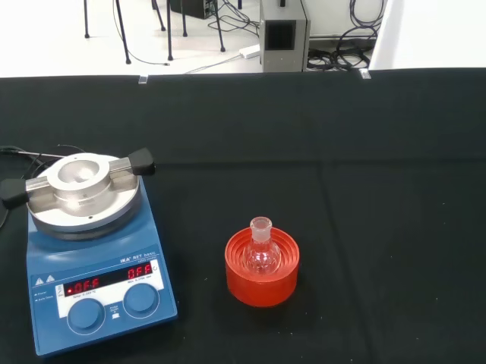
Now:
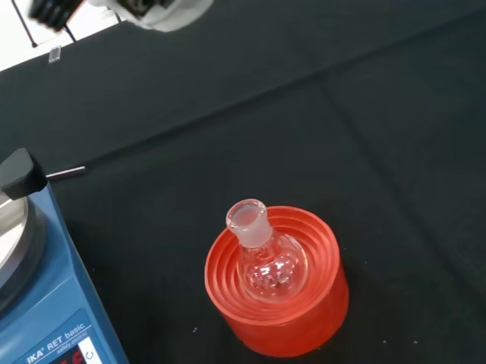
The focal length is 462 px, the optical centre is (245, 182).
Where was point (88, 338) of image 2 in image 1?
[156, 260]
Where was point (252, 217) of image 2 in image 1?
[264, 226]
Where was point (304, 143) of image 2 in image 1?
[296, 200]
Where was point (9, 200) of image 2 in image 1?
[131, 175]
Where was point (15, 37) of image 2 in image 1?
[71, 22]
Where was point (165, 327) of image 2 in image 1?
[189, 273]
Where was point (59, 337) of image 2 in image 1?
[140, 254]
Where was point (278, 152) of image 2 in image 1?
[279, 199]
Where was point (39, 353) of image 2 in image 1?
[128, 259]
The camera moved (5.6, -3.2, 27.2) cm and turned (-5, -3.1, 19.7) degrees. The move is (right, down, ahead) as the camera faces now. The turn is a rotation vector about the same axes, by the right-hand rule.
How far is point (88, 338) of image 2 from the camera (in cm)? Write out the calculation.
In image 1: (156, 260)
Lens distortion: small
Without the rotation = (156, 260) rotated by (5, 3.1, -19.7) degrees = (206, 240)
Shift in x = 206 - 88 = 118 px
Pixels from centre = 206 - 245 = -39 px
Depth = (focal length · move right - pixels from centre · move ahead) / shift = (462 · 5.6 - (-39) · 27.2) / 118 = (2587.2 - (-1060.8)) / 118 = 3648 / 118 = 30.9 cm
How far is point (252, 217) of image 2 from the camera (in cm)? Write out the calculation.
In image 1: (264, 226)
Lens distortion: small
Without the rotation = (264, 226) rotated by (5, 3.1, -19.7) degrees = (295, 173)
Shift in y = 173 - 217 = -44 px
Pixels from centre = 173 - 182 = -9 px
Depth = (focal length · move down - pixels from centre · move ahead) / shift = (462 · (-3.2) - (-9) · 27.2) / (-44) = (-1478.4 - (-244.8)) / (-44) = -1233.6 / (-44) = 28.0 cm
